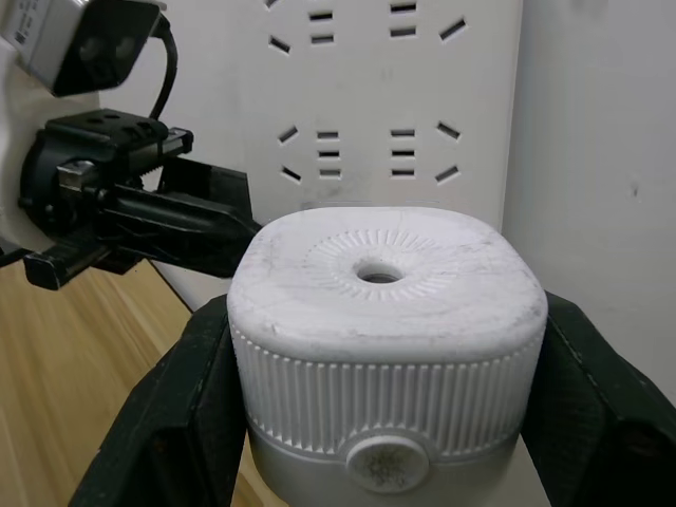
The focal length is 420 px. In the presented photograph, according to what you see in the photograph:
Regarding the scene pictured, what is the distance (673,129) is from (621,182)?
0.060 ft

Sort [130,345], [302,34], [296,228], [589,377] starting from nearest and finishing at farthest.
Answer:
[589,377] → [296,228] → [302,34] → [130,345]

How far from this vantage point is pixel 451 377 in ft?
0.198

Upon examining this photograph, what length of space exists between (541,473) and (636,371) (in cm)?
2.6

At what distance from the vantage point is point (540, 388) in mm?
76

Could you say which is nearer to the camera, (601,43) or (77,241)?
(601,43)

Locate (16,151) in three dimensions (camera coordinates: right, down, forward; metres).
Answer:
(-0.112, -0.035, 0.139)

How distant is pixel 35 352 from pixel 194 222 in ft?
1.325

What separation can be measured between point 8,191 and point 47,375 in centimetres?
34.3

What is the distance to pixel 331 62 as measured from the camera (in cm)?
12.0

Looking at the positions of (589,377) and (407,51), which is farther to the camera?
(407,51)

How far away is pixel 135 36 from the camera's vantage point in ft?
0.471

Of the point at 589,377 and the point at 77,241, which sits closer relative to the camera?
the point at 589,377

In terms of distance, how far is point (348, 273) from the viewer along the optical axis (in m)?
0.079

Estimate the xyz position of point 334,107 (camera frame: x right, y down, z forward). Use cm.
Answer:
(-0.2, -4.4, 12.5)

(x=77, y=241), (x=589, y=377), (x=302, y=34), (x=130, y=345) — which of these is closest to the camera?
(x=589, y=377)

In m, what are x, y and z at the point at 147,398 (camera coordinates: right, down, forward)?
(-0.029, 0.022, 0.061)

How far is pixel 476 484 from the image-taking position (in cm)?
7.2

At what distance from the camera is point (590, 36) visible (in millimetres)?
114

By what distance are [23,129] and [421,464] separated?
16.3cm

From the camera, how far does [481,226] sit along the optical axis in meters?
0.096

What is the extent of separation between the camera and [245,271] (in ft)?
0.251
